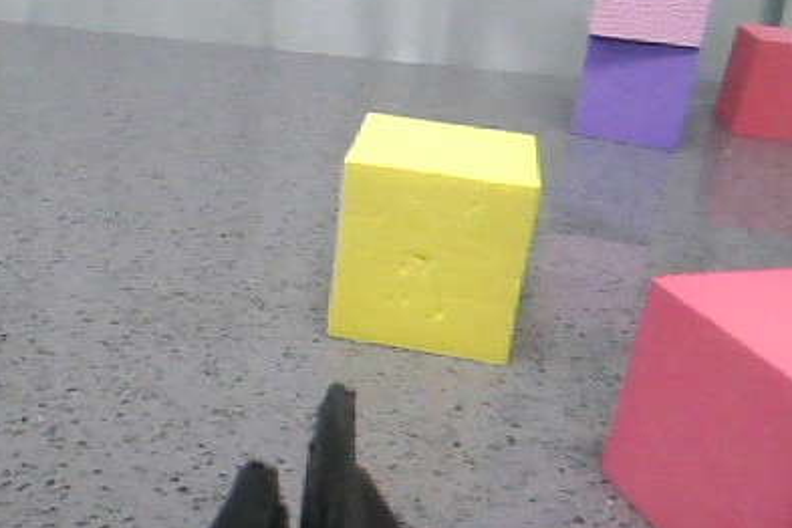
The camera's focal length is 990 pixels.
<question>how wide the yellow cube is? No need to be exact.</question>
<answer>approx. 6 centimetres</answer>
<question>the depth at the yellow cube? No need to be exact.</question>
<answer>approx. 31 centimetres</answer>
